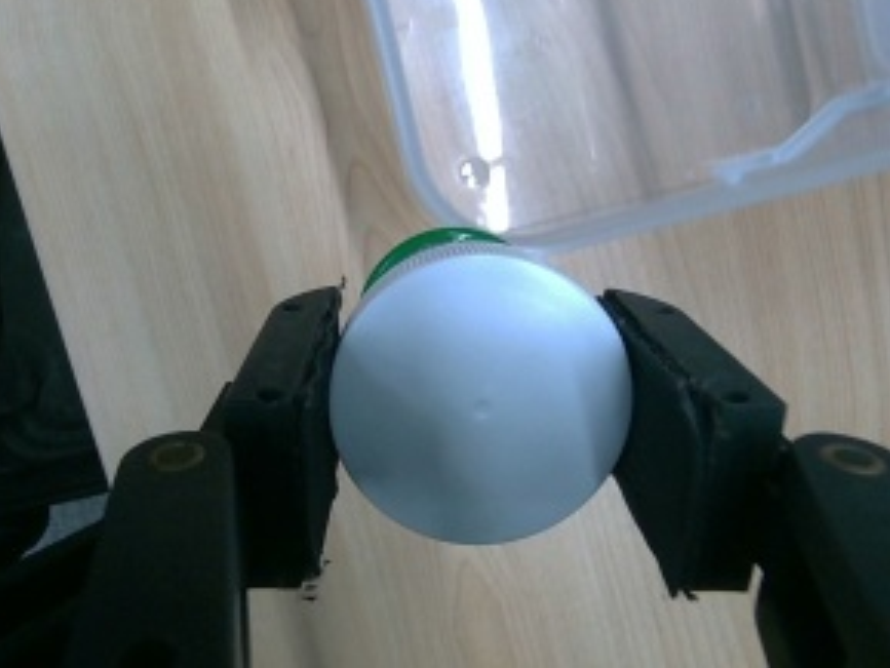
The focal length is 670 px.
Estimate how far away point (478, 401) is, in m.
0.086
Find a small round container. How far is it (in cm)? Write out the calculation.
Position in the image: (481, 367)
Endpoints: (345, 329), (615, 463)
Apparent size = sqrt((615 - 345)**2 + (463 - 329)**2) = 301 px
Physical size ~ 4.0 cm
Distance = focal length * physical size / apparent size = 670 * 4.0 / 301 = 8.9 cm
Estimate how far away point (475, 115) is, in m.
0.275
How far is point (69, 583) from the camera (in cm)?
6.6
